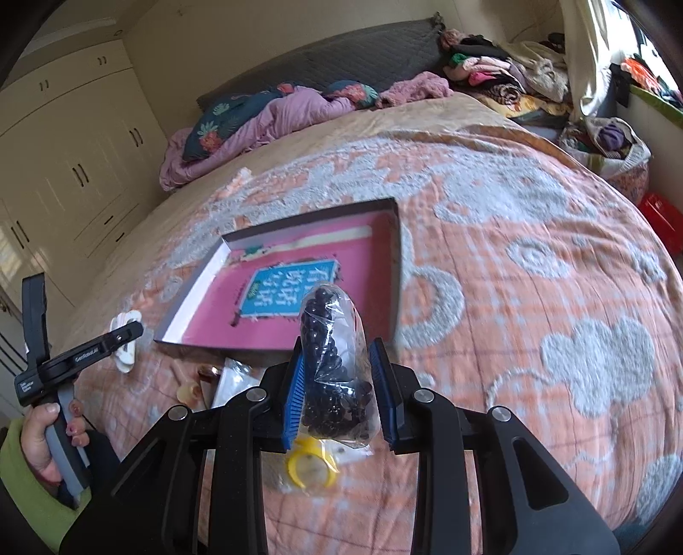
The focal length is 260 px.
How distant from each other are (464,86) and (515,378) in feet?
5.685

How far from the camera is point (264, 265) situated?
0.372 metres

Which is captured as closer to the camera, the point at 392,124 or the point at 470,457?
the point at 470,457

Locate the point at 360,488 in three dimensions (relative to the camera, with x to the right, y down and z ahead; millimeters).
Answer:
(15, 152, 147)

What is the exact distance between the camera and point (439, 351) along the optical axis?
0.200 meters

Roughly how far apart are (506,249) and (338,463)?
0.270 m

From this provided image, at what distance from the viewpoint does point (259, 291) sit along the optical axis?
0.328 m

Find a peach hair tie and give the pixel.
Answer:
(188, 391)

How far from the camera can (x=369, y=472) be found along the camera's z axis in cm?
15.4

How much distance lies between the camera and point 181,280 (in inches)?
17.03

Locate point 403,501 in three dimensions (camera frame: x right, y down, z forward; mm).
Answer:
(44, 152, 128)

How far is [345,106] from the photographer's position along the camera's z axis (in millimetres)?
1249

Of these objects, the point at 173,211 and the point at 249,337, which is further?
the point at 173,211

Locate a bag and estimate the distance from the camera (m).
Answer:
(310, 468), 0.159 m

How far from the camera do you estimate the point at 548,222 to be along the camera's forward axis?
25.5 centimetres

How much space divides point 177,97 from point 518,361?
312.5cm

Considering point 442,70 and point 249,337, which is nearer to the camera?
point 249,337

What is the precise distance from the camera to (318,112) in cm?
125.1

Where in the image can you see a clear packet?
[233,380]

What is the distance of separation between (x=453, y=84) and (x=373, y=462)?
1.938m
